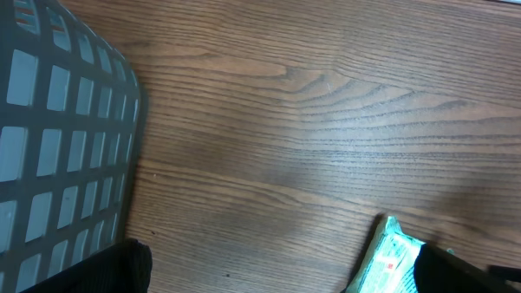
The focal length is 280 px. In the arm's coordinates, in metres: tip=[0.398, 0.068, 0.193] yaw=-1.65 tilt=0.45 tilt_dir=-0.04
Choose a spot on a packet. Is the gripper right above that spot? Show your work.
Packet: pixel (386, 276)
Going straight down, the gripper lands at: (281, 188)
Offset right in the image ≈ 0.100 m
Offset up in the image ≈ -0.081 m
Image right, in the arm's axes = (cos(yaw), sin(yaw)) = (cos(-1.65), sin(-1.65)) = (-0.079, -0.997)
Image up, in the arm's axes = (-sin(yaw), cos(yaw)) = (0.997, -0.079)
Move = offset right · image right + offset up · image up = 0.100 · (-0.079, -0.997) + (-0.081) · (0.997, -0.079) = (-0.089, -0.093) m
Target = tip + move = (0.398, 0.068) + (-0.089, -0.093) = (0.309, -0.025) m
Distance to move = √((-0.089)² + (-0.093)²) = 0.129 m
Lined up (within 0.02 m)? 0.129 ≥ 0.02, so no
